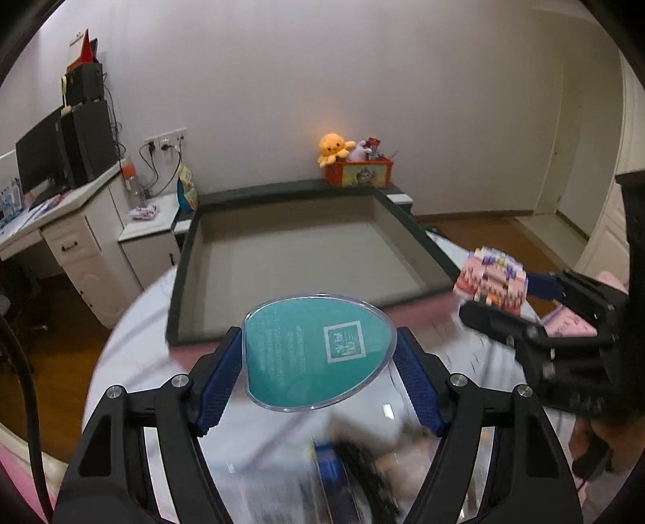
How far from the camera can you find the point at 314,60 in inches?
35.90

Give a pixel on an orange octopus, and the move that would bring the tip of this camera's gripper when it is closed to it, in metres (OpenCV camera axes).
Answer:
[332, 148], offset (0.075, -0.596, 0.965)

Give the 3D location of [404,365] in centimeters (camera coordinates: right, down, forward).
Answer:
(3.6, 4.1, 9.2)

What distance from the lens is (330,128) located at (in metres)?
1.172

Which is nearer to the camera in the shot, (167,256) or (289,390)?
(289,390)

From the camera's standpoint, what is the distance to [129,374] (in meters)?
0.173

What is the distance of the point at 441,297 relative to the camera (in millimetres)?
201

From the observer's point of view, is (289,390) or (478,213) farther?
(478,213)

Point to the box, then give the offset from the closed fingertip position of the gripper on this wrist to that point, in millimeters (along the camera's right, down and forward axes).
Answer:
(182, 282), offset (-132, -18, 87)

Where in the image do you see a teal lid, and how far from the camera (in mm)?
(290, 363), 95 mm

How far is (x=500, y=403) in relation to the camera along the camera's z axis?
5.6 cm

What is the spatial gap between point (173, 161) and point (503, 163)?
8.003ft

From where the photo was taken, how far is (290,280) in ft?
0.909

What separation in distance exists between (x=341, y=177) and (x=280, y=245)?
938 mm

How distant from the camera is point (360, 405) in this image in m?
0.172

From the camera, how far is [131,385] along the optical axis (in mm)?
164

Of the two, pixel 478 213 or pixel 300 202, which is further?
pixel 478 213

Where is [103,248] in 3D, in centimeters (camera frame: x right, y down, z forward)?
(-87.0, -6.9, 73.1)

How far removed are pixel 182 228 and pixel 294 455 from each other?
3.368 ft

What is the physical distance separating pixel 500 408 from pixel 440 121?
67.33 inches
